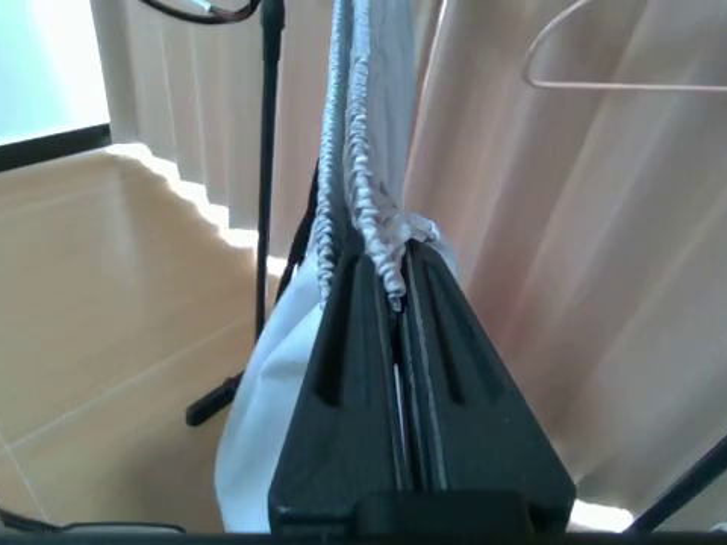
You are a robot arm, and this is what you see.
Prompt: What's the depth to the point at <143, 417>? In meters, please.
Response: The depth is 1.063 meters.

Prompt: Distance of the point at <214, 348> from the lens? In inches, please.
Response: Somewhere near 48.0 inches.

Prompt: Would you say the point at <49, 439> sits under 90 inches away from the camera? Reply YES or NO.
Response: YES

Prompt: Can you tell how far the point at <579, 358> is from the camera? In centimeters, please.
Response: 90.7 centimeters from the camera.

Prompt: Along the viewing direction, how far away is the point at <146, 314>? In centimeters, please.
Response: About 128.6 centimeters.

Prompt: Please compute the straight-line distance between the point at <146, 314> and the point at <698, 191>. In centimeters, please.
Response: The distance is about 122.8 centimeters.

